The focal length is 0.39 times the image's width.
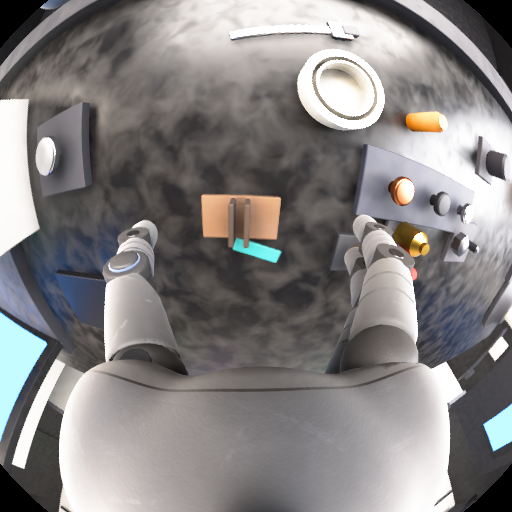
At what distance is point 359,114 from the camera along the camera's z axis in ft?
0.481

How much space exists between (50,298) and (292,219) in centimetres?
59.7

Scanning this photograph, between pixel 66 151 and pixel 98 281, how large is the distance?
0.693ft

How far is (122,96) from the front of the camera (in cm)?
14.6

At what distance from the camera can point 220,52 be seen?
0.436ft

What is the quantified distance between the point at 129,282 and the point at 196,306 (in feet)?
0.791

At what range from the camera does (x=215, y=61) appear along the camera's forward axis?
139 millimetres

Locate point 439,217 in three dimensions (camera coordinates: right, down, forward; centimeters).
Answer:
(29.5, -6.2, 21.8)

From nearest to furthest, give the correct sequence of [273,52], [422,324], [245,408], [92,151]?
[245,408] → [273,52] → [92,151] → [422,324]

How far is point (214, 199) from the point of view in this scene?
213 millimetres

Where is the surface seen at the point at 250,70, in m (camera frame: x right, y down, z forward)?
(-0.006, -0.199, 0.147)

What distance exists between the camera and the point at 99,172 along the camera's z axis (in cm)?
19.1

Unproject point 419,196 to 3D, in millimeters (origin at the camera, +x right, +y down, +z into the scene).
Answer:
(230, -84, 204)

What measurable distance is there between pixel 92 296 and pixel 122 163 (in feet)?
0.812

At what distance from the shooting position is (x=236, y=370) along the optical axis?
3.6 centimetres

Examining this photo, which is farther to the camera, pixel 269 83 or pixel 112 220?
pixel 112 220

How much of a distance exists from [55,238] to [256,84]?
1.329 feet

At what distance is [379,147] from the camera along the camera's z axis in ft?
0.615

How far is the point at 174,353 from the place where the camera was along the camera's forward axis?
0.061 m

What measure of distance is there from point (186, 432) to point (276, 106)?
0.241 metres

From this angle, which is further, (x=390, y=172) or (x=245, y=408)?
(x=390, y=172)

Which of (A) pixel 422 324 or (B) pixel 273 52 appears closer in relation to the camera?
(B) pixel 273 52

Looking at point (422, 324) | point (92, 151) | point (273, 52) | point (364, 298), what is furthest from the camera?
point (422, 324)
